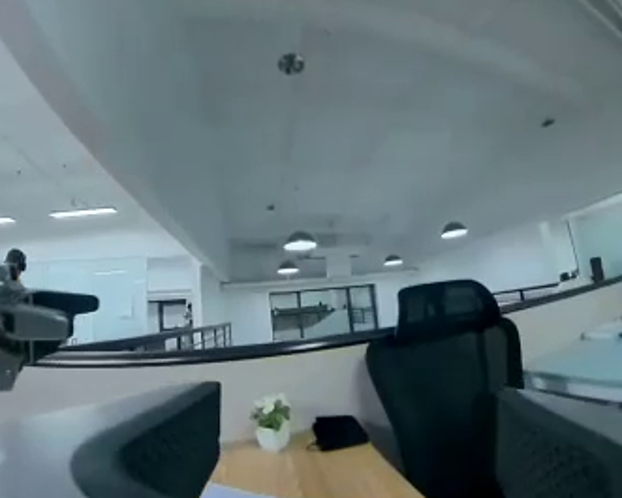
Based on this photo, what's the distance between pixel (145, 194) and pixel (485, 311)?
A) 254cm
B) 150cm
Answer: A)
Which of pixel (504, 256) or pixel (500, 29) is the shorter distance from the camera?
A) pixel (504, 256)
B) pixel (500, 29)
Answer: B)
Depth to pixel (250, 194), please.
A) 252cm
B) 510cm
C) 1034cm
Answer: B)
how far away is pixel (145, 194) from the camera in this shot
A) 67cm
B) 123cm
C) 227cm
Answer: C)
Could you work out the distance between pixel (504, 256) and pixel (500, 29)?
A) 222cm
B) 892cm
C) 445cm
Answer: C)
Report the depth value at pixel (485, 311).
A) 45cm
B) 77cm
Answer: B)
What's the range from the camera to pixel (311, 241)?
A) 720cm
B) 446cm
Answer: B)
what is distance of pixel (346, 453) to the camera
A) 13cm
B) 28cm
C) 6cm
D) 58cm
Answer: D)
